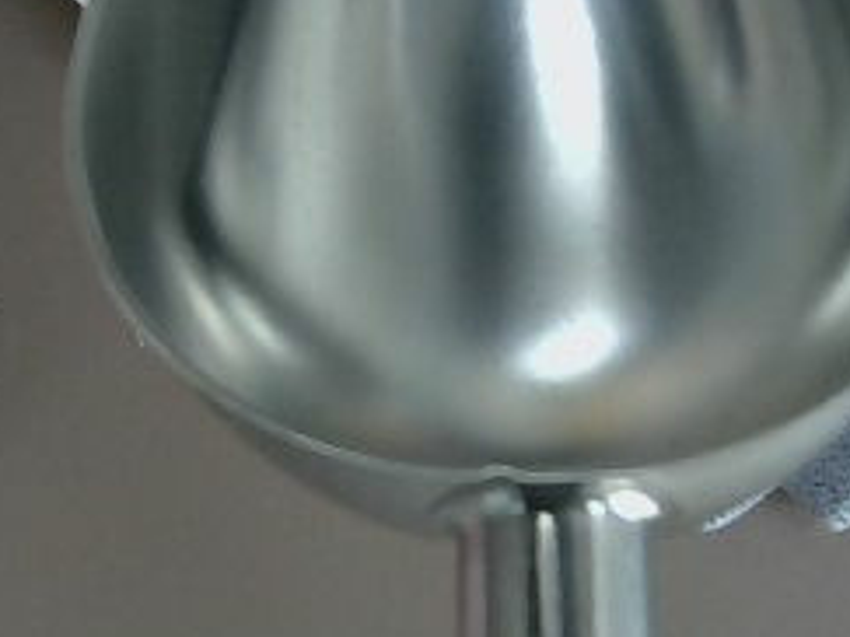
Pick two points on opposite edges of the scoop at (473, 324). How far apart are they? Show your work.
Real span ≈ 6.1 cm
Edge pixels: (80, 202), (832, 436)
Span in pixels = √((832 - 80)² + (436 - 202)²) = 788 px
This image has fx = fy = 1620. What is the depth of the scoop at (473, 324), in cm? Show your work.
Depth = focal length × real span / span in pixels = 1620 × 6.1 / 788 = 12.5 cm
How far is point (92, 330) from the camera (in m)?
0.347
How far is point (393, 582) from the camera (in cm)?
36.0
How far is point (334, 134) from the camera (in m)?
0.121
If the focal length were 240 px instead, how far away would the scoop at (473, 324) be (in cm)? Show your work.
Depth = focal length × real span / span in pixels = 240 × 6.1 / 788 = 1.9 cm
